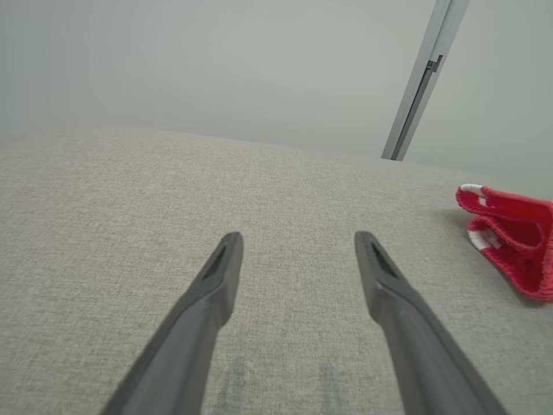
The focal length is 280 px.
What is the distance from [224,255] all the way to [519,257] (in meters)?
0.247

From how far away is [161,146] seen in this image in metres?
0.362

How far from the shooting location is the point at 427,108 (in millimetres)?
639

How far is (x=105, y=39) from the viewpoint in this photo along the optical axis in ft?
1.906

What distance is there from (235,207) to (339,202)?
101mm

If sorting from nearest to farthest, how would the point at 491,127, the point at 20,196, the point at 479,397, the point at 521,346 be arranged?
the point at 479,397 → the point at 521,346 → the point at 20,196 → the point at 491,127

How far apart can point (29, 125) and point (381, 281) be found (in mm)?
882

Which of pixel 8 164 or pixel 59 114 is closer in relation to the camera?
pixel 8 164

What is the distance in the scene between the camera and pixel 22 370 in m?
0.141

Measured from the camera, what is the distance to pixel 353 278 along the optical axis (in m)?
0.201

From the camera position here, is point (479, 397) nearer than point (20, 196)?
Yes

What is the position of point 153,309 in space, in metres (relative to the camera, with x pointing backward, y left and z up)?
(-0.170, 0.070, -0.058)

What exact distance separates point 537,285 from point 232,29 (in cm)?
62.3

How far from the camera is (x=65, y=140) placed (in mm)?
358

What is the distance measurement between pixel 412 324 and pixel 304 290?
0.128 m

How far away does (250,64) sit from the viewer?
1.961ft

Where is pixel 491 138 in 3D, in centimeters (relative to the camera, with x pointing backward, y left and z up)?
(-66.4, -54.7, 17.5)

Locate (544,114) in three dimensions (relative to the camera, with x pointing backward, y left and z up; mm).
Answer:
(-614, -655, 229)

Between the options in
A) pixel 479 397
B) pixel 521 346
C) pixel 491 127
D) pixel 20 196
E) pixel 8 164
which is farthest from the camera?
pixel 491 127

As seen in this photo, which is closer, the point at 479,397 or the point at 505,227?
the point at 479,397

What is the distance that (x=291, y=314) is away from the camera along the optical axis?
6.88 inches

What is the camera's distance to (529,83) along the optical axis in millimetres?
580

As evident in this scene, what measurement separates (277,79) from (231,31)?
5.05 inches
